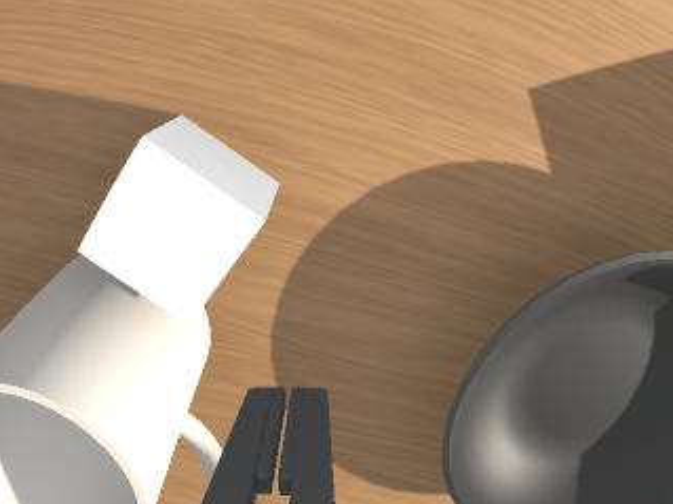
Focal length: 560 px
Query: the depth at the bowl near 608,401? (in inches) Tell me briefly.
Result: Its depth is about 9.3in.
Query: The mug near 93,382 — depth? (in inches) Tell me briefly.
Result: It's 5.5in away.
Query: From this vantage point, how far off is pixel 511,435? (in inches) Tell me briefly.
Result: About 9.4in.
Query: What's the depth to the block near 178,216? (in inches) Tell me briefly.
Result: Looks like 6.4in.
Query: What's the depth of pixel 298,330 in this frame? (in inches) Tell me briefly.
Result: About 8.9in from the camera.
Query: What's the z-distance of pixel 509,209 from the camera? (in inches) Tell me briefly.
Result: It's about 8.2in away.
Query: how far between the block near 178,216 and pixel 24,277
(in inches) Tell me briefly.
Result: 4.1in
